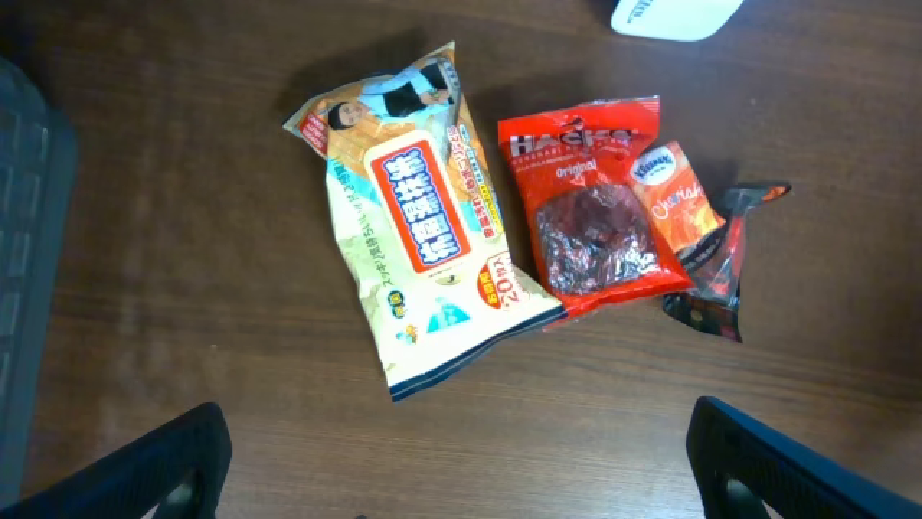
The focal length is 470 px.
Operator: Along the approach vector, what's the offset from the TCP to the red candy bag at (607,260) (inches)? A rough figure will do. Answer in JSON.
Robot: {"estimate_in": 9}
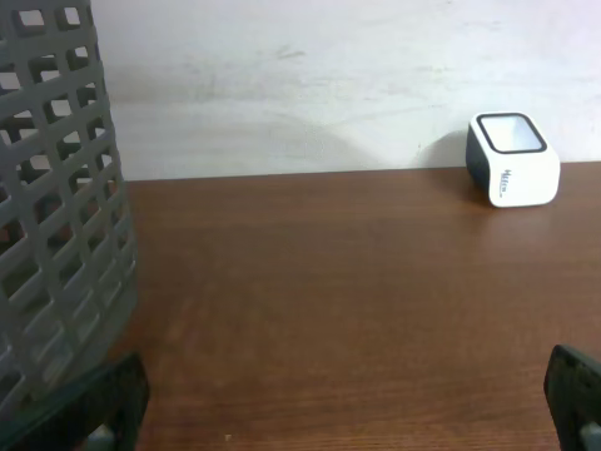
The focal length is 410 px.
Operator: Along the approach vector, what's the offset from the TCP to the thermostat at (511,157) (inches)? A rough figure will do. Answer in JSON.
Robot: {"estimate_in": 16}
